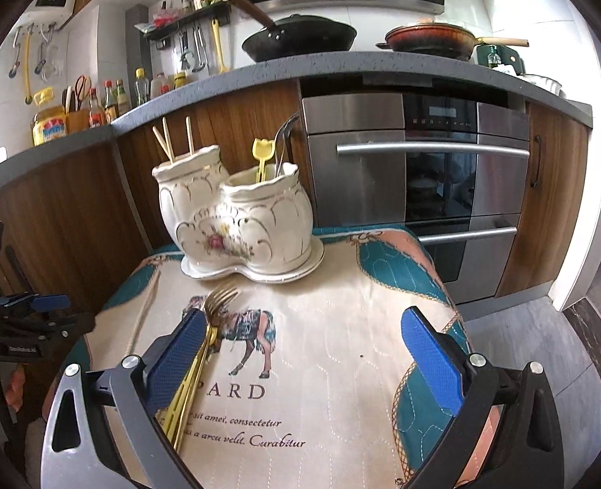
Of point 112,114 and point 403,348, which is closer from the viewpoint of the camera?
point 403,348

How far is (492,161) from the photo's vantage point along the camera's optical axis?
1.359 ft

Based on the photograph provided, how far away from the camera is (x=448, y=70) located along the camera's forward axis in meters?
0.314

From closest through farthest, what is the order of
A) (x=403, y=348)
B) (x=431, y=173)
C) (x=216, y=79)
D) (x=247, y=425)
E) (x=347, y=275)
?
(x=247, y=425)
(x=403, y=348)
(x=347, y=275)
(x=216, y=79)
(x=431, y=173)

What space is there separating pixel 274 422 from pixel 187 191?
21.7cm

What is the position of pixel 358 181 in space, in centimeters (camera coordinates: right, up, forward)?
(12.0, 13.1, 48.3)

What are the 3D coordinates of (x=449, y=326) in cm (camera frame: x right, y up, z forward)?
(13.0, -7.1, 17.2)

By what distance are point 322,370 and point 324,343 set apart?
2.7cm

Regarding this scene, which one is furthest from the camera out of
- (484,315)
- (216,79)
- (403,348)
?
(484,315)

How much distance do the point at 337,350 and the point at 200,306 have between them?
161 millimetres

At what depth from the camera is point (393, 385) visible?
140mm

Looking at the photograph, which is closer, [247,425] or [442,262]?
[247,425]

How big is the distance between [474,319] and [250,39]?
3.889 ft

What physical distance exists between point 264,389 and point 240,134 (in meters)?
0.447

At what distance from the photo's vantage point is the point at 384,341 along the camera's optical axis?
7.02 inches

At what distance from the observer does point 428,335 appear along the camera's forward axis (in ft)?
0.274

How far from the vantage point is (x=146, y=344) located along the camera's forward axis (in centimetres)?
20.5

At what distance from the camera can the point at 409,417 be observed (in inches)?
4.52

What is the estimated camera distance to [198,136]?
17.53 inches

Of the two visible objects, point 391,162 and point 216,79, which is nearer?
point 216,79

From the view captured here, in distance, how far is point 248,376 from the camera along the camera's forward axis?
16.9cm

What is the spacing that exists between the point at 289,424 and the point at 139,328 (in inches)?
8.19

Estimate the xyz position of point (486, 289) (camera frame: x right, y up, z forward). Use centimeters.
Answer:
(61.6, -14.9, 61.4)
